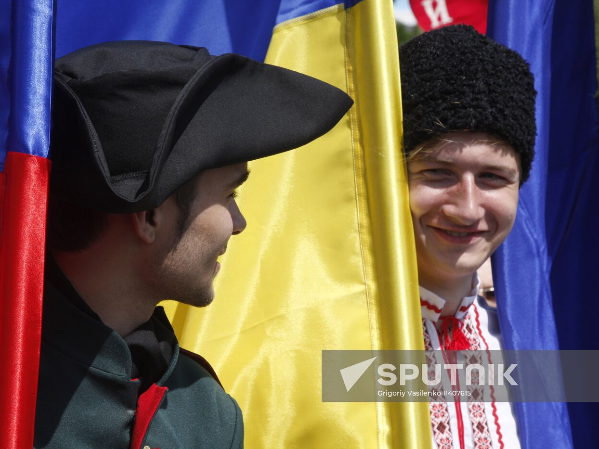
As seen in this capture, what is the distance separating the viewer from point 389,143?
3.98 metres

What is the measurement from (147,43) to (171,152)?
438 mm

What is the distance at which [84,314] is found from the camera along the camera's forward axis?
8.88 feet

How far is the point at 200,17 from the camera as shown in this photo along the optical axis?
14.5ft

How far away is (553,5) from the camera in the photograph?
5240 millimetres

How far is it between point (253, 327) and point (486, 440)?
0.77m

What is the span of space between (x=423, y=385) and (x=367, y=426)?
19 cm

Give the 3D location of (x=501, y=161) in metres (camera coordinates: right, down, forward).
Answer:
(0.59, -0.18, 4.12)

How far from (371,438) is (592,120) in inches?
71.0

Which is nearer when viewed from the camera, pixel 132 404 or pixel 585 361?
pixel 132 404

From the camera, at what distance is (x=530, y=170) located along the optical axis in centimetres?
500

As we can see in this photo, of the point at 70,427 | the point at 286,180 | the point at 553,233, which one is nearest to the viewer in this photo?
the point at 70,427

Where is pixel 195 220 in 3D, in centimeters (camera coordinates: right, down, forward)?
(-21, -1, 292)

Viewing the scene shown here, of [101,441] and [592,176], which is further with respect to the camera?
[592,176]

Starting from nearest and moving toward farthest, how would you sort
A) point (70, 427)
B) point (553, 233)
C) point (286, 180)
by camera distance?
1. point (70, 427)
2. point (286, 180)
3. point (553, 233)

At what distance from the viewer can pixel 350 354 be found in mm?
3930

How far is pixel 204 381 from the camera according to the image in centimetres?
330

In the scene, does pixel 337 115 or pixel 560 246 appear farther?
pixel 560 246

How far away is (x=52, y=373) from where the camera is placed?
267 centimetres

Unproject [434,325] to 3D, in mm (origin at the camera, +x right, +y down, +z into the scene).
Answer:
(412, 310, 4348)

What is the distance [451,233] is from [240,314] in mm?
663

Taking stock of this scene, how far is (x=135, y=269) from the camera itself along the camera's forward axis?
9.50 feet

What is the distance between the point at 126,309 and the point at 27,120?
2.27 feet
